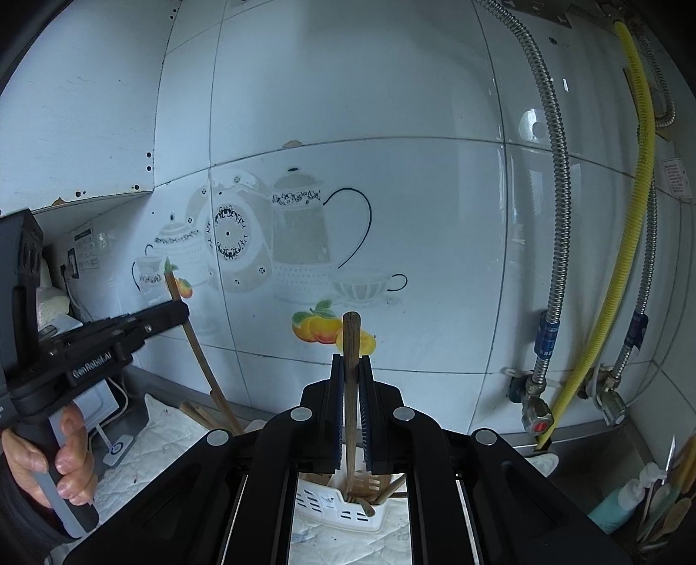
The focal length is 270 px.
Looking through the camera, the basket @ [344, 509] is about 0.25 metres away.
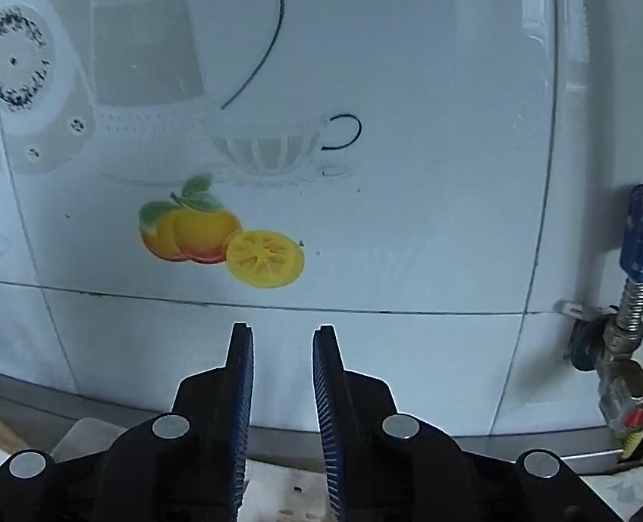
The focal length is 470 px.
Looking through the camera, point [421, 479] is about 0.07 metres away.
